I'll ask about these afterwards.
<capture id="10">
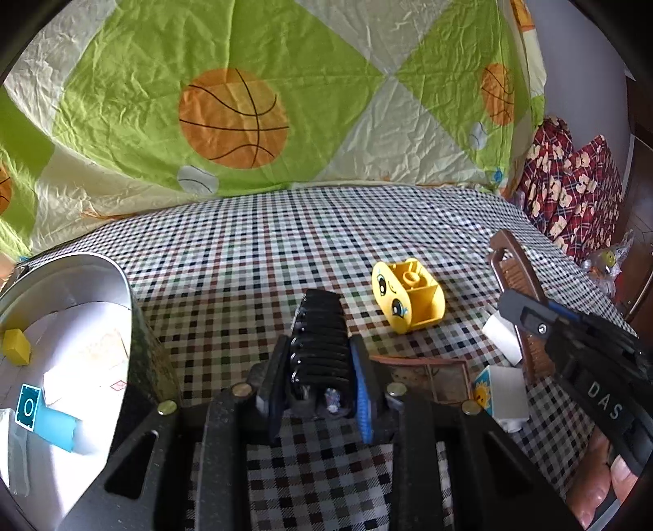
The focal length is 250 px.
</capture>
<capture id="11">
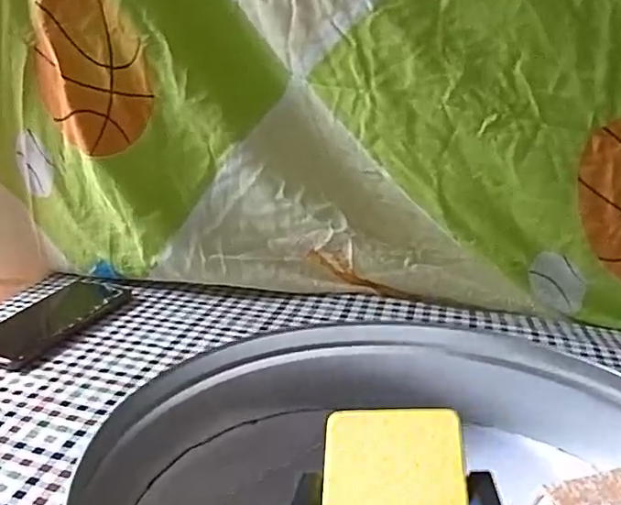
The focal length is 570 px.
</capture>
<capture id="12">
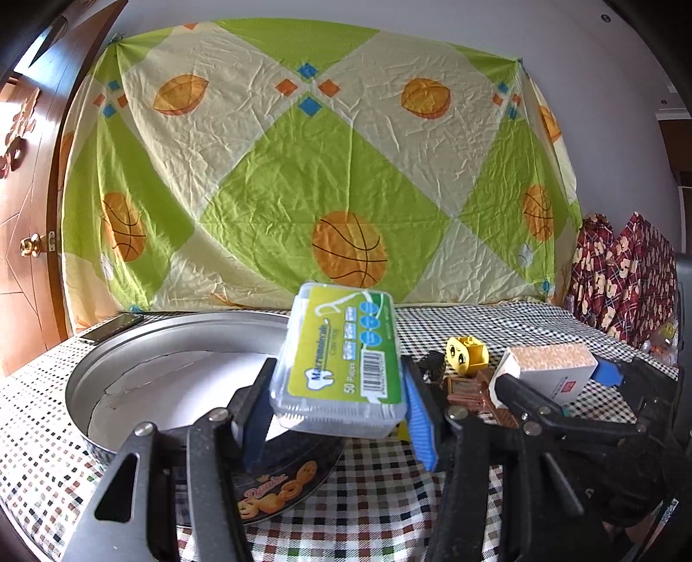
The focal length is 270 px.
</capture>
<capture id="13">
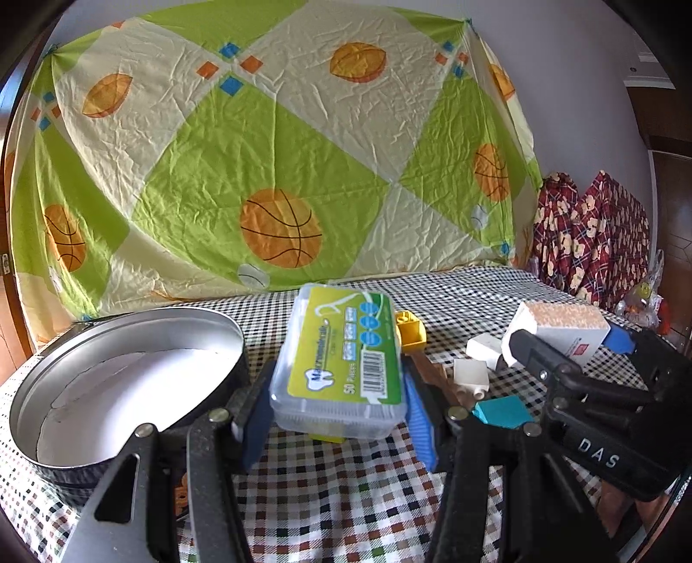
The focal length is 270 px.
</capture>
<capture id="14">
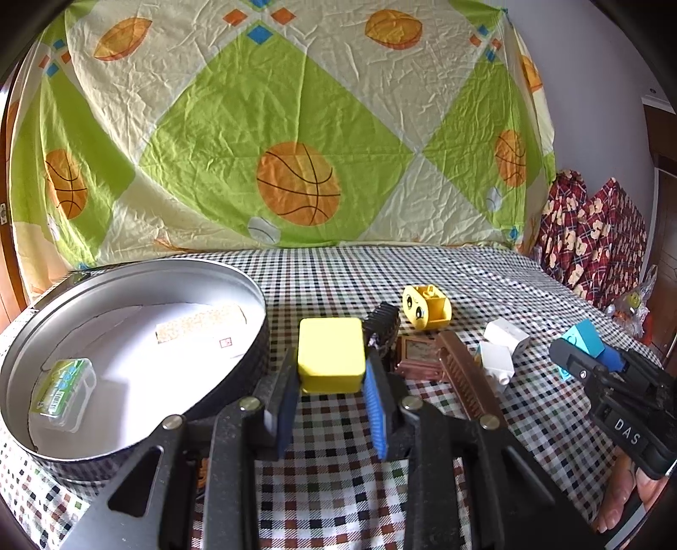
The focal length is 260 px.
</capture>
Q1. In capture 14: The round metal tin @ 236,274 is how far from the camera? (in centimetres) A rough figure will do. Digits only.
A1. 24

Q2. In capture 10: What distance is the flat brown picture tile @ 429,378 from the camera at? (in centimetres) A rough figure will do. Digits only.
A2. 13

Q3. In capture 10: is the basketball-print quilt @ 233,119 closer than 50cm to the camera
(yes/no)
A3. yes

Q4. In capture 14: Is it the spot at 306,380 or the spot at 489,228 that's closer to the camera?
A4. spot at 306,380

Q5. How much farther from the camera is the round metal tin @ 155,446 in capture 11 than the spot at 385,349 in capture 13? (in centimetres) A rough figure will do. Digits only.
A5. 12

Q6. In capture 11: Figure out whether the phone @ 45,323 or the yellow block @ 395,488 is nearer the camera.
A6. yellow block

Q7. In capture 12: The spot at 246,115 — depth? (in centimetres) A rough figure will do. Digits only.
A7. 43

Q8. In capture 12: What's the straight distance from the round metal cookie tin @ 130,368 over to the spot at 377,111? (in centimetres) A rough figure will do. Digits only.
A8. 63

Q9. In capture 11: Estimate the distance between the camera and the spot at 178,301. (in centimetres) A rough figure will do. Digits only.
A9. 50

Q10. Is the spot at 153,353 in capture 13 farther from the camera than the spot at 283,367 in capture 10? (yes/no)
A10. yes

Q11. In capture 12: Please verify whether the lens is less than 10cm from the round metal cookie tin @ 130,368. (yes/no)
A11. no

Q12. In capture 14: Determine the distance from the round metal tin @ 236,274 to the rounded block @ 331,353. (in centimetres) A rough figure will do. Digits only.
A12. 17

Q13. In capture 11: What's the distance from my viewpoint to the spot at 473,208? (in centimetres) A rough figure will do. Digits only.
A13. 47

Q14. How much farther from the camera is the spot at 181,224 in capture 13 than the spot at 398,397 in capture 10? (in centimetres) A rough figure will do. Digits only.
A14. 35

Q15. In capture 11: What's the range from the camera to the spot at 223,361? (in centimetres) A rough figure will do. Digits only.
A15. 27

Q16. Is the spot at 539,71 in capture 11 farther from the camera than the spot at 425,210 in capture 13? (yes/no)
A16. no

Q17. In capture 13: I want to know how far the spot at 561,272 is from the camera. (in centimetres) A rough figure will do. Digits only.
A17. 60

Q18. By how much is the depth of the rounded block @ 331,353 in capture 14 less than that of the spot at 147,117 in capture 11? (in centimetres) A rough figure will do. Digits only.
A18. 38

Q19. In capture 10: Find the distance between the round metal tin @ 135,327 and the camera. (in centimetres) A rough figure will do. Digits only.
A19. 10

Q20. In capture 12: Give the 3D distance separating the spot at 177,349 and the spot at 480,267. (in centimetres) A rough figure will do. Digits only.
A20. 64

